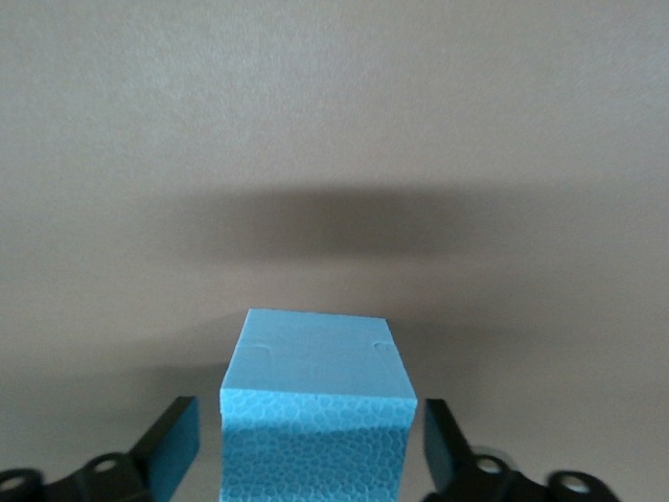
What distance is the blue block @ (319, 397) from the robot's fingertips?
0.046 meters.

